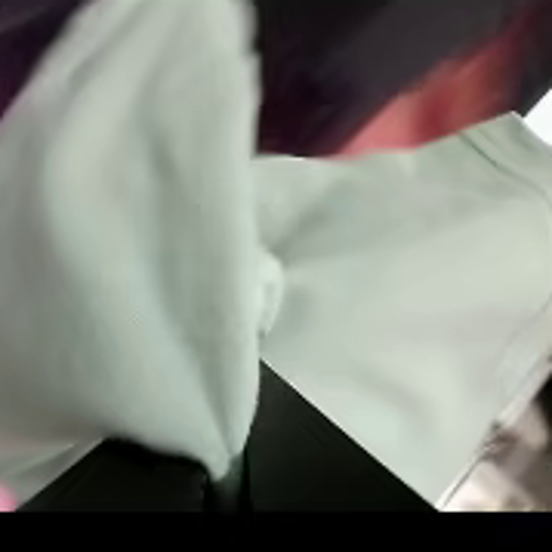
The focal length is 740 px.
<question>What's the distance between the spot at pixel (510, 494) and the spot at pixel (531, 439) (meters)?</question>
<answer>0.052</answer>
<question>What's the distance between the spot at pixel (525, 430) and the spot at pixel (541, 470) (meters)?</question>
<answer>0.049</answer>
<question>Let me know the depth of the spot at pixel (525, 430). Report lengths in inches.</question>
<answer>26.2</answer>
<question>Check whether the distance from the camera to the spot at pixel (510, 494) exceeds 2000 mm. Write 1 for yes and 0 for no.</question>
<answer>0</answer>
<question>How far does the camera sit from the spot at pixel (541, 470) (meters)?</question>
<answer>0.684</answer>
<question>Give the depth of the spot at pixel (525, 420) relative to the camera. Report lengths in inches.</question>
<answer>26.1</answer>
